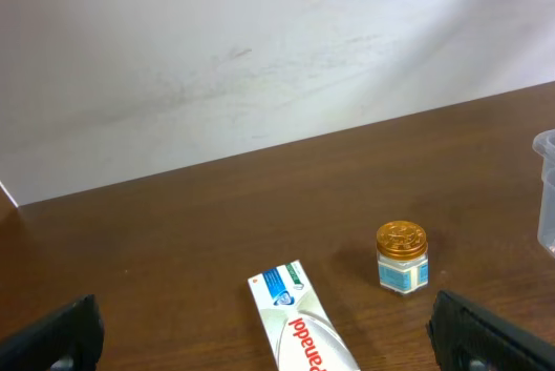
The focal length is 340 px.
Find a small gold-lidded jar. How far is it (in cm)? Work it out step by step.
Location: (400, 235)
Edge pixels: (402, 221), (402, 293)
Span in pixels = 293 − 221 = 72 px
Real span ≈ 6.1 cm
Distance from the camera = focal length × real span ÷ span in pixels = 340 × 6.1 ÷ 72 = 28.8 cm
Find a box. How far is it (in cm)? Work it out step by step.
Location: (312, 353)
Edge pixels: (268, 339), (328, 318)
Span in pixels = √((328 − 268)² + (339 − 318)²) = 64 px
Real span ≈ 4.7 cm
Distance from the camera = focal length × real span ÷ span in pixels = 340 × 4.7 ÷ 64 = 25.0 cm
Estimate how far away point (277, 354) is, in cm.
24.2
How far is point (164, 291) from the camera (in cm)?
36.9
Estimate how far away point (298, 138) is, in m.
0.631
